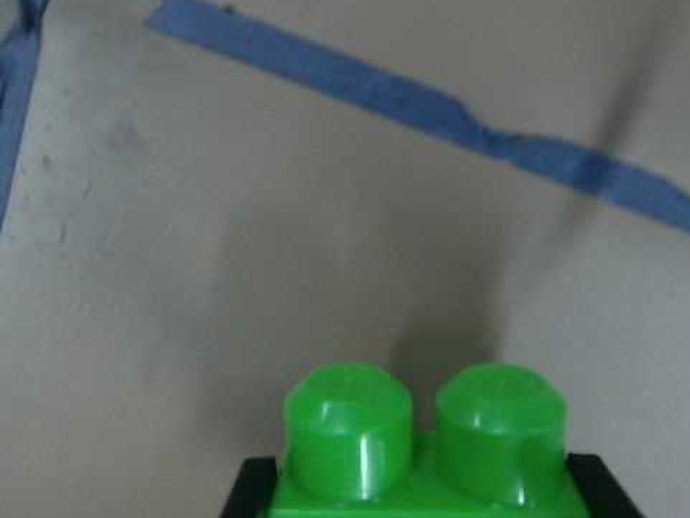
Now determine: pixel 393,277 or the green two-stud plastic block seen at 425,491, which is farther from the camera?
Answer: pixel 393,277
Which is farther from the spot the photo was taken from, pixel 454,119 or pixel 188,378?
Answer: pixel 188,378
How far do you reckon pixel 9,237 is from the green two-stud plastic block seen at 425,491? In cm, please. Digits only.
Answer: 12
